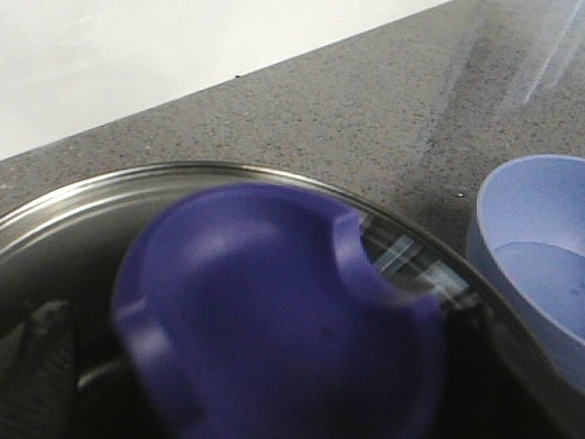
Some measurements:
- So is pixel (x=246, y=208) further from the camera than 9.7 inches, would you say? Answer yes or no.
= No
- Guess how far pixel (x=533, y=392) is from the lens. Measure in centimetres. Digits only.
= 8.5
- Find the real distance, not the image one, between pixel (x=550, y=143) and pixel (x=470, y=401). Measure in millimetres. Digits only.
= 463
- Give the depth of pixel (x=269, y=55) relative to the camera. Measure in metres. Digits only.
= 0.519
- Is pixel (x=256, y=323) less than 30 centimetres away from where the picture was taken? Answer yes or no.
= Yes
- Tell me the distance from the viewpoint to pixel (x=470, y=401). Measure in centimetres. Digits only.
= 9.8
